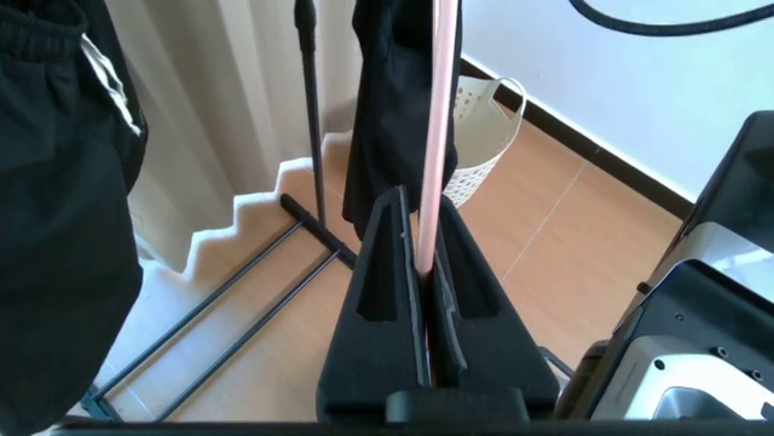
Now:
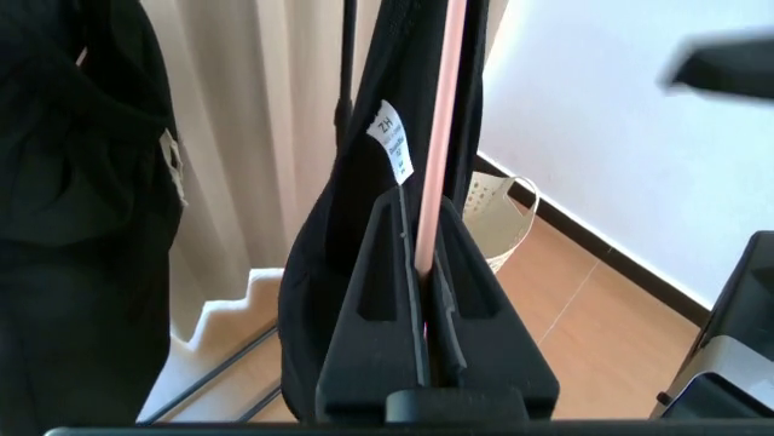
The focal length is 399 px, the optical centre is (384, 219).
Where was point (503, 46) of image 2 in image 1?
out of view
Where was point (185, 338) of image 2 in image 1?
[178, 269]
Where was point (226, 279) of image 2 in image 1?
[209, 208]
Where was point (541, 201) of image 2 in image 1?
[528, 103]
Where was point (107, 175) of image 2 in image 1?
[27, 96]
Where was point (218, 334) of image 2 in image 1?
[210, 262]
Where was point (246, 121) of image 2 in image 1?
[199, 32]
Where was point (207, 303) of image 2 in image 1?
[195, 234]
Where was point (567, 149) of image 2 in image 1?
[557, 44]
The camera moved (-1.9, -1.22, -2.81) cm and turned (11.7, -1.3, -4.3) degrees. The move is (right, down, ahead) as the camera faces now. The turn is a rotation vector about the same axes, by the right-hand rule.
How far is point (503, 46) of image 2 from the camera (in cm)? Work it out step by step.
Same point in image 1: out of view, so can't triangulate
Depth by eye ≈ 145.9 cm
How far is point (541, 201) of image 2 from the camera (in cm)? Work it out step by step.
Same point in image 1: (528, 103)
Lens distortion: small
Without the rotation = (528, 103) rotated by (-11.7, 1.3, 4.3) degrees = (538, 198)
Disparity in x = 538 − 541 = -3 px, too small to triangulate
Depth by eye ≈ 166.3 cm
